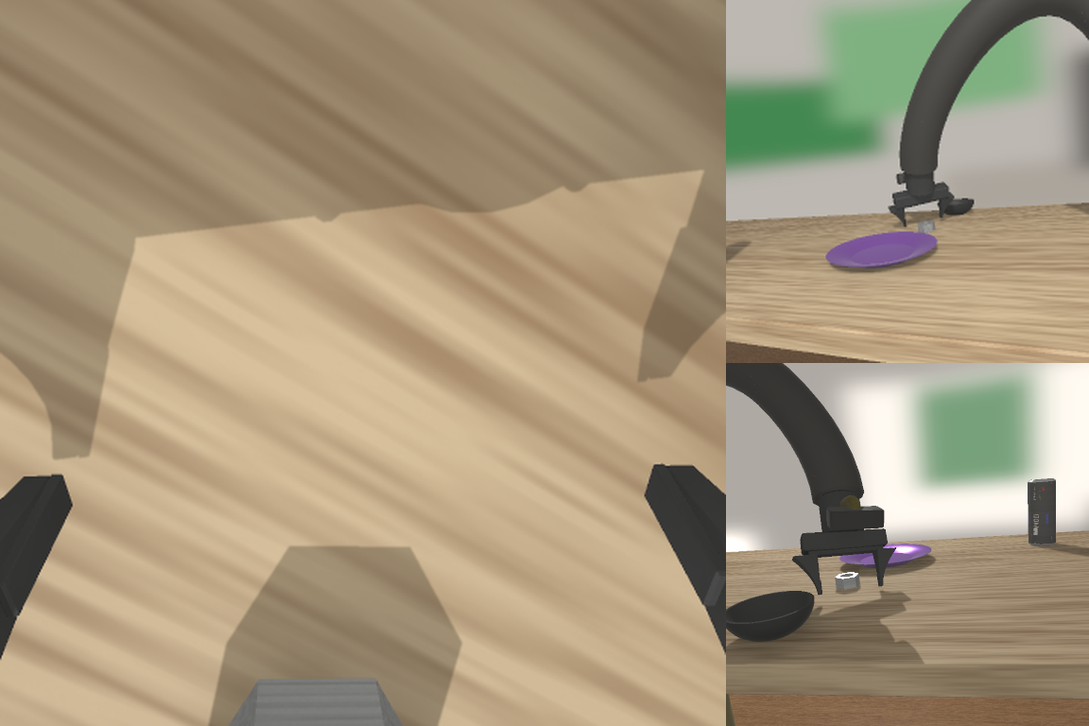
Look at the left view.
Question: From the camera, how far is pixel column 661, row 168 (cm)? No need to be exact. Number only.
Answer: 10

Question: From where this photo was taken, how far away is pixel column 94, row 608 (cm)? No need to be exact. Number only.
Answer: 10

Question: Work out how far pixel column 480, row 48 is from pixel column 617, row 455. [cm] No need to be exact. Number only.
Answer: 6

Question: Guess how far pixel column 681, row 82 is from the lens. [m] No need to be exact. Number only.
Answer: 0.10

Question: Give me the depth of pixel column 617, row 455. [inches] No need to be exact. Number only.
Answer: 4

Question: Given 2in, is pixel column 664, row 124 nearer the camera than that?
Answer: nope

